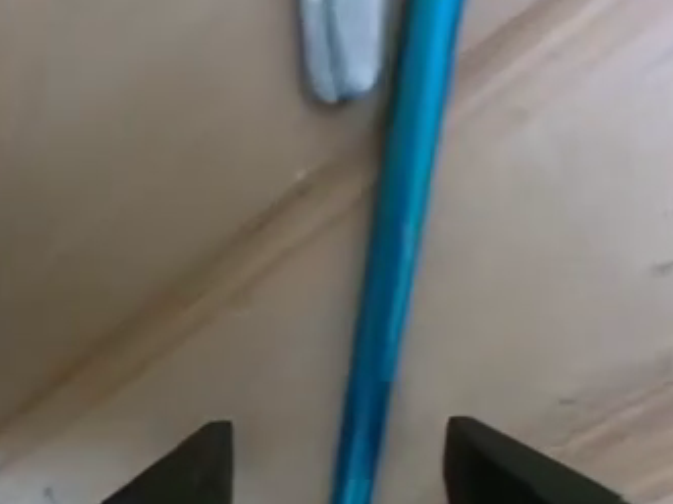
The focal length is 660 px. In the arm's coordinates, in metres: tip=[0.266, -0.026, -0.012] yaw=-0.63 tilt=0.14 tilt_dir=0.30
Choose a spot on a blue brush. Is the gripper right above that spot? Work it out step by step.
Blue brush: at (388, 307)
Where the gripper would land: (341, 445)
Error right in the image: about 0.007 m
Error up in the image: about 0.023 m
Image right, in the arm's axes = (cos(yaw), sin(yaw)) = (cos(-0.63), sin(-0.63)) = (0.808, -0.589)
Image up, in the arm's axes = (-sin(yaw), cos(yaw)) = (0.589, 0.808)
Move = error right * image right + error up * image up = 0.007 * (0.808, -0.589) + 0.023 * (0.589, 0.808) = (0.019, 0.014) m
Target = tip + move = (0.266, -0.026) + (0.019, 0.014) = (0.285, -0.012) m
Length of the move = sqrt(0.019^2 + 0.014^2) = 0.024 m
Lined up (within 0.02 m)? 0.024 >= 0.02, so no
